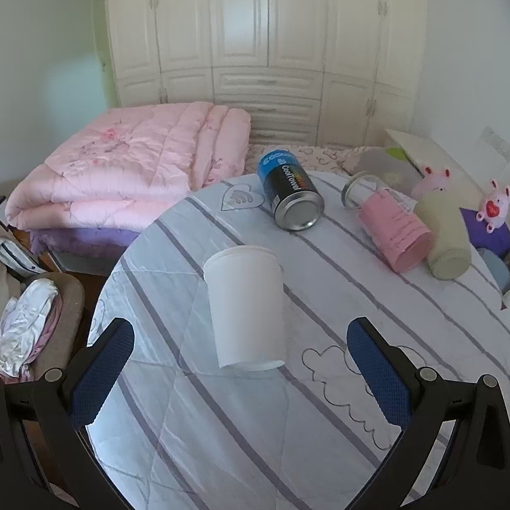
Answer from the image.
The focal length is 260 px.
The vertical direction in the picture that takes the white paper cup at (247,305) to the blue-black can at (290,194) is up.
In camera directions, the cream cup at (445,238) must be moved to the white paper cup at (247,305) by 9.5 inches left, 2.1 inches down and 1.8 inches back.
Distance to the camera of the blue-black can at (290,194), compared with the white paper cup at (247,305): farther.
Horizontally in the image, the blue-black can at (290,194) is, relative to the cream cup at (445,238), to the left.
